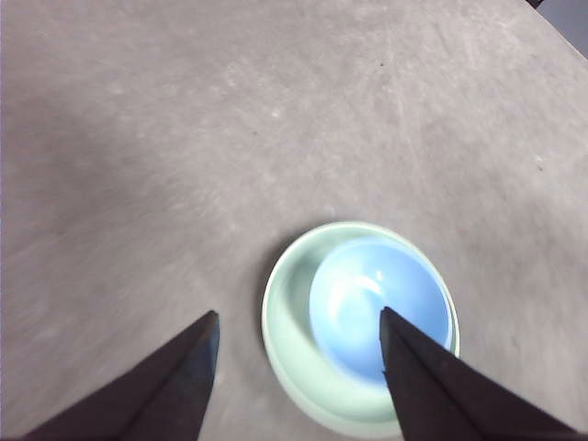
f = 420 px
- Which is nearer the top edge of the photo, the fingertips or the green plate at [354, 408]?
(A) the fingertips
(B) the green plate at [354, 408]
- A
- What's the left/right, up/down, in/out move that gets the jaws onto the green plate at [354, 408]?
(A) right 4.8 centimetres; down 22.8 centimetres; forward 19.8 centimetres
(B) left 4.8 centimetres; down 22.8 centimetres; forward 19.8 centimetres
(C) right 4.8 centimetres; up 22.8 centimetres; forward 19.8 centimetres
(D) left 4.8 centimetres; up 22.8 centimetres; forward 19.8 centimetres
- A
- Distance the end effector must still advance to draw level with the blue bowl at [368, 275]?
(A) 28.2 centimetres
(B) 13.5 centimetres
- A
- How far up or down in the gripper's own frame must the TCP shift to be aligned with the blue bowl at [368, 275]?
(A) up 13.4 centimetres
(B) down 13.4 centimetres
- B
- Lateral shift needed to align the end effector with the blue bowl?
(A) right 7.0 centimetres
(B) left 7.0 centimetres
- A
